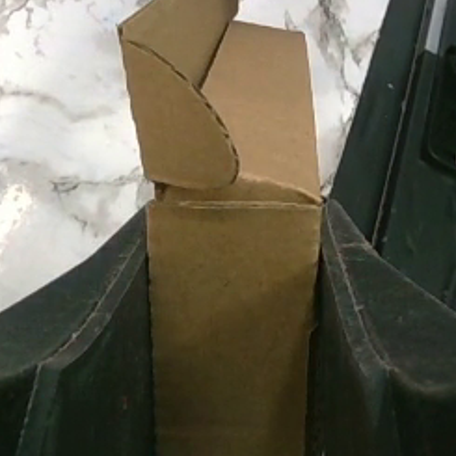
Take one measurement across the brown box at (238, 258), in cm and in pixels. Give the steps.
Real size ≈ 2.6 cm
Opposite edges: (149, 266), (318, 252)
Size in pixels = sqrt((318 - 149)^2 + (266 - 252)^2) = 170 px
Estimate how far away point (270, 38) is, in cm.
16.2
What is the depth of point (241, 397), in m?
0.117
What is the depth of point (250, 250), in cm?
11.0
